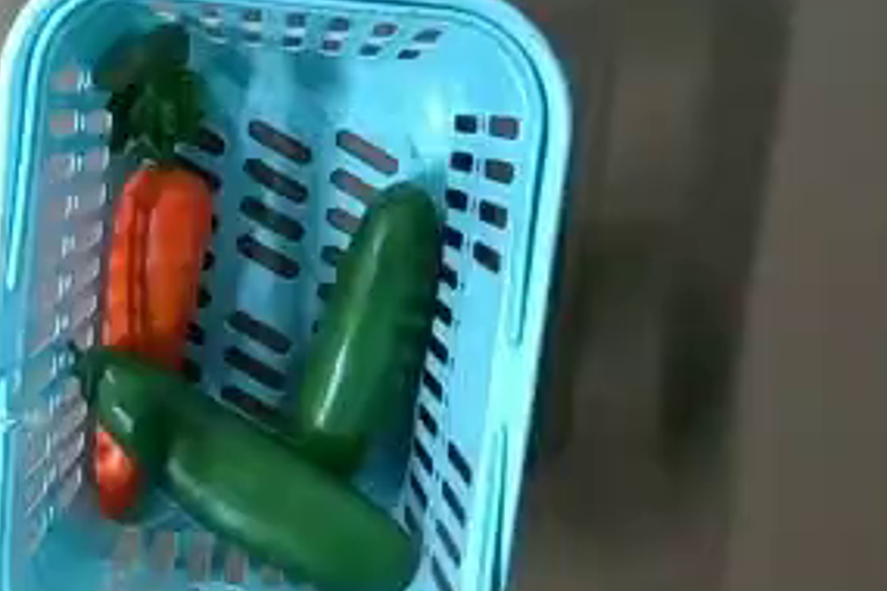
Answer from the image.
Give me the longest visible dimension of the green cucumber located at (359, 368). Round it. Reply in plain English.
Measured end to end, the green cucumber located at (359, 368) is approximately 13 centimeters.
